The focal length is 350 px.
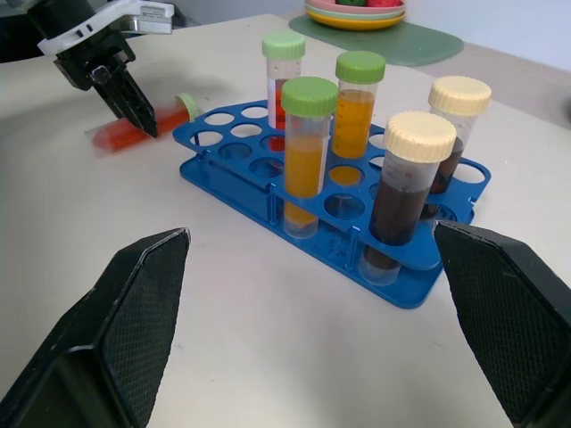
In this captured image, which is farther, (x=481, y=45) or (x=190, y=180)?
(x=481, y=45)

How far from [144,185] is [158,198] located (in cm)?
2.4

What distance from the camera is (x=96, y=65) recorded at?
312 millimetres

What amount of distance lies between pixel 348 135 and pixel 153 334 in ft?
0.748

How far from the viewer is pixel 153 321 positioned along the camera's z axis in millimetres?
74

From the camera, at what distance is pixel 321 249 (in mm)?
266

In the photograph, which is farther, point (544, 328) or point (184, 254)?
point (184, 254)

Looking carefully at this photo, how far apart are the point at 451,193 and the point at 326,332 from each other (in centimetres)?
13.2

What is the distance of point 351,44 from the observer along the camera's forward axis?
0.614 m

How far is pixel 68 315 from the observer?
0.061m

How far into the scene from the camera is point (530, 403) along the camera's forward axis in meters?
0.064

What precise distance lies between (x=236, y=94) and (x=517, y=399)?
1.466ft

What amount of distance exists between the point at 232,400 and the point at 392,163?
151 mm

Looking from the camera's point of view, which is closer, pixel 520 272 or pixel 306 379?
pixel 520 272

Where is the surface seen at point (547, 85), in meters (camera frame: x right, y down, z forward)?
(0.378, -0.183, 0.490)

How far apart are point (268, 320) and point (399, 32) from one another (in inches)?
25.44

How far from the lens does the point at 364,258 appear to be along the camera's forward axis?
0.235 metres

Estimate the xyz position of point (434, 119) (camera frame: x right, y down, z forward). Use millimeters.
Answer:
(78, -48, 176)

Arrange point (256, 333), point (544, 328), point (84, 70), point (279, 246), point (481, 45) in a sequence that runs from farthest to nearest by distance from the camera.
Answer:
1. point (481, 45)
2. point (84, 70)
3. point (279, 246)
4. point (256, 333)
5. point (544, 328)

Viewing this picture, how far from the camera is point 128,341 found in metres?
0.063

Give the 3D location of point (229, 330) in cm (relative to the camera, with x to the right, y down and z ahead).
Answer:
(-3.1, 7.2, 21.7)

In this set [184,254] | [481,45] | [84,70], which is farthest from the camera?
[481,45]

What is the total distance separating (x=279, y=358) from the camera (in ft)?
0.666
